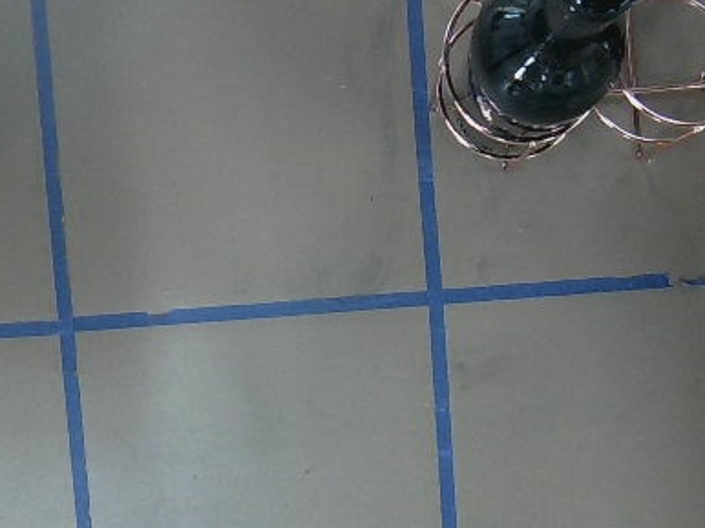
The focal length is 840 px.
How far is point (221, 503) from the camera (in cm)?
56.4
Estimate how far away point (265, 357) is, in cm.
55.7
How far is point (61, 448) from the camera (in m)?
0.562
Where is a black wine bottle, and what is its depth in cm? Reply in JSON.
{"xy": [548, 37], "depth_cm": 35.5}
